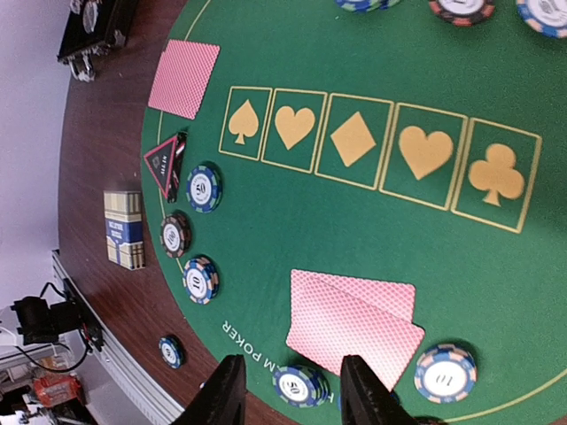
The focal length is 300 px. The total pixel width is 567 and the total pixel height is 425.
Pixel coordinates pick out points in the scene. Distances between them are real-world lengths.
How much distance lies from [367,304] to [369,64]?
0.15 metres

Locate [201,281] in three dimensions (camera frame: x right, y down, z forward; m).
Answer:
(-0.076, 0.062, 0.254)

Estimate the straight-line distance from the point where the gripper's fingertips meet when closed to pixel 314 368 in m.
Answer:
0.14

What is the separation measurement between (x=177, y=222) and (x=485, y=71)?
0.27m

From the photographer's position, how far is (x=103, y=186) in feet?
1.24

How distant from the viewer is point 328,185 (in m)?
0.19

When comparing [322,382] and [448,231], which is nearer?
[448,231]

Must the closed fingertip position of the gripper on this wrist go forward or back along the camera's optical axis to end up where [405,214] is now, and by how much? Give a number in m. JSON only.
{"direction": "forward", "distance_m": 0.077}

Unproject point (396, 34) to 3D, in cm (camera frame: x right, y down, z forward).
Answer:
(6.8, -11.1, 15.8)

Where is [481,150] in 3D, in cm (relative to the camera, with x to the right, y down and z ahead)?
(10.8, -3.3, 14.1)

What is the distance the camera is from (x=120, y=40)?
32.3 cm

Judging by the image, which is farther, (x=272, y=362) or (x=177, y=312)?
(x=177, y=312)

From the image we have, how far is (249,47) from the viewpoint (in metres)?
0.22

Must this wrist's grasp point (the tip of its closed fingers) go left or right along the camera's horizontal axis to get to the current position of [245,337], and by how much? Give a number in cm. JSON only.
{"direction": "left", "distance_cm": 3.9}

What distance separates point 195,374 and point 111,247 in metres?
0.19

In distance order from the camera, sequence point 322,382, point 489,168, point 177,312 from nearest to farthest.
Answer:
point 489,168 → point 322,382 → point 177,312

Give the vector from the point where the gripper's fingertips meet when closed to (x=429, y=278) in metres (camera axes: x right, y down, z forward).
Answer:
(0.083, -0.014, 0.071)

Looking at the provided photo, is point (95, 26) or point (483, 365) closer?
point (483, 365)

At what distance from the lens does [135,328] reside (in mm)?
367

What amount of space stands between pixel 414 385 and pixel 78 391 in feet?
3.28

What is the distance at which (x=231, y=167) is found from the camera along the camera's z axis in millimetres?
236

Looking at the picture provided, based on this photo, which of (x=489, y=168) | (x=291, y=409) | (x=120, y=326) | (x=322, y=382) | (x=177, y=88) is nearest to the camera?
(x=489, y=168)

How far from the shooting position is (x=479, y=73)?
0.14 metres

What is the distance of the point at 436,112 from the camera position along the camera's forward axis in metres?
0.15

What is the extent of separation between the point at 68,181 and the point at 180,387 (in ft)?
1.42

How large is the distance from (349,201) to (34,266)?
0.78 meters

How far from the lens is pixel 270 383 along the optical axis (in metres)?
0.24
